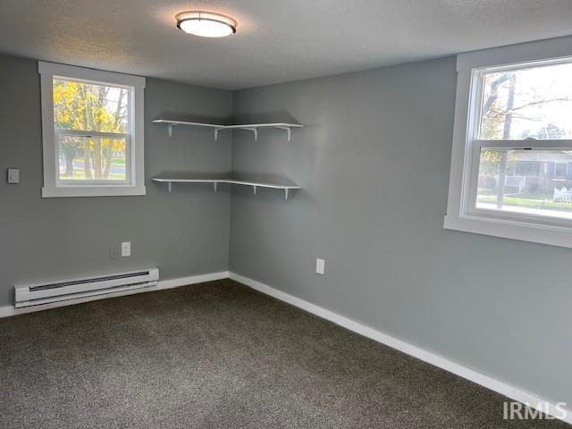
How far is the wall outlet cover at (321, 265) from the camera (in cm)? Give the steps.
Endpoints: (320, 258), (319, 274)
True span ≈ 14.6 cm
Apparent span = √((320 - 319)² + (274 - 258)²) = 16 px
Focal length ≈ 430 px
Depth = focal length · true span / apparent span = 430 · 14.6 / 16 = 392.4 cm
